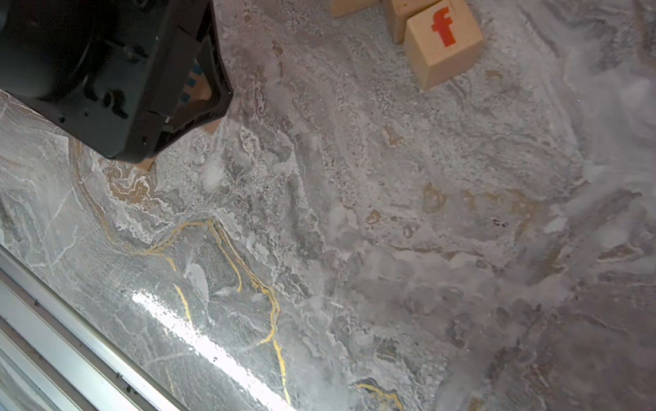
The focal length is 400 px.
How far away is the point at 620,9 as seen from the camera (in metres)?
0.266

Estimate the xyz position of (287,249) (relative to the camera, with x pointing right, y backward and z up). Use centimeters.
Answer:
(-2.7, -25.9, -2.6)

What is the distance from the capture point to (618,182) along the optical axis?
251 millimetres

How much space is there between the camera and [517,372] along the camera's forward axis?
0.782 ft

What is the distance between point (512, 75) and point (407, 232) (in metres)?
0.101

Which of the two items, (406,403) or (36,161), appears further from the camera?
(36,161)

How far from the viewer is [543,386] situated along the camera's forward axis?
237 mm

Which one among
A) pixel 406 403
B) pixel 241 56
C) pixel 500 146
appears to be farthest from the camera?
pixel 241 56

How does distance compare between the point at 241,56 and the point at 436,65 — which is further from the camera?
the point at 241,56

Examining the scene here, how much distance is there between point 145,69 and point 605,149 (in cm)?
24.0

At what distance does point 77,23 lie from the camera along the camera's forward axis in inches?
4.54

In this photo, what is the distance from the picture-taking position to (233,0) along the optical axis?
292 millimetres

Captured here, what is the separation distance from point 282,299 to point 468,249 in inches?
4.33

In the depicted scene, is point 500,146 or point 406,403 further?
point 500,146

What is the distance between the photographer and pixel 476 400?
0.237 meters

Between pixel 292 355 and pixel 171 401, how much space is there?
90 millimetres

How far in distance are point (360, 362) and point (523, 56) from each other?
0.188m

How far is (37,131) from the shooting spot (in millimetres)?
293

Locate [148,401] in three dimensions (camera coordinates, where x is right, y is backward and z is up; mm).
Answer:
(-123, -251, -126)

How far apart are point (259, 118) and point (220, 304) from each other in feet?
0.396

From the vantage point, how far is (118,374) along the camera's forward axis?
261mm

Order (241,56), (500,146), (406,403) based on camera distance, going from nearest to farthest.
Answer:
(406,403) < (500,146) < (241,56)

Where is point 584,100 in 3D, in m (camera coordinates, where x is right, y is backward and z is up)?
(0.133, -0.260, 0.052)
